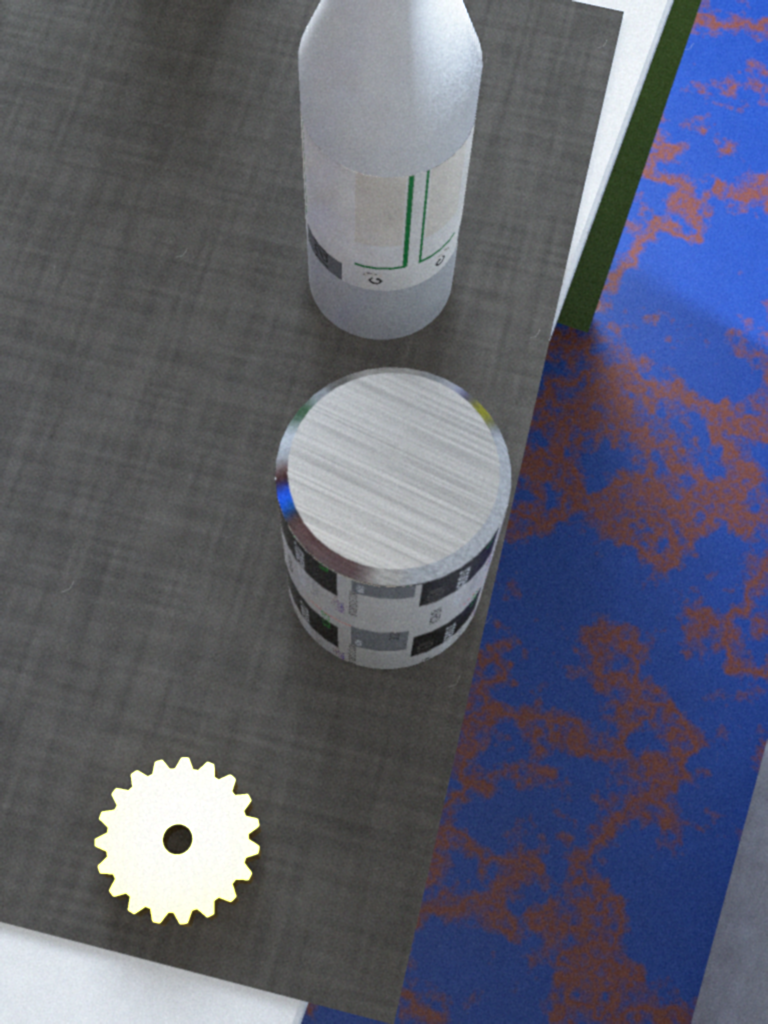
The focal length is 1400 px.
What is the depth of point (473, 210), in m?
0.60
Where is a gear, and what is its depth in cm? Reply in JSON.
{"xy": [152, 830], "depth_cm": 48.6}
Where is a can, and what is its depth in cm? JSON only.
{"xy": [390, 513], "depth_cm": 42.8}
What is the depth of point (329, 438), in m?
0.44
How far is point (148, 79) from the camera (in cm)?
61.6
